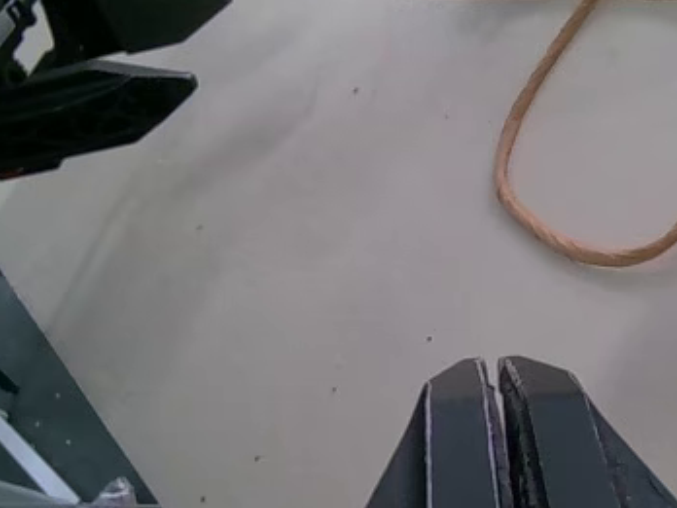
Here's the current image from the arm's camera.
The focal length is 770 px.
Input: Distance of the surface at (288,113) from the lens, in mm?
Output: 298mm
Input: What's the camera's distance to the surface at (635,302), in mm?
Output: 159mm
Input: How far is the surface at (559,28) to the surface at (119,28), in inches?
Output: 7.2in
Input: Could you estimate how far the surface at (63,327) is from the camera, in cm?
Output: 33.1cm
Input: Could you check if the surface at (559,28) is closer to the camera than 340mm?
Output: Yep
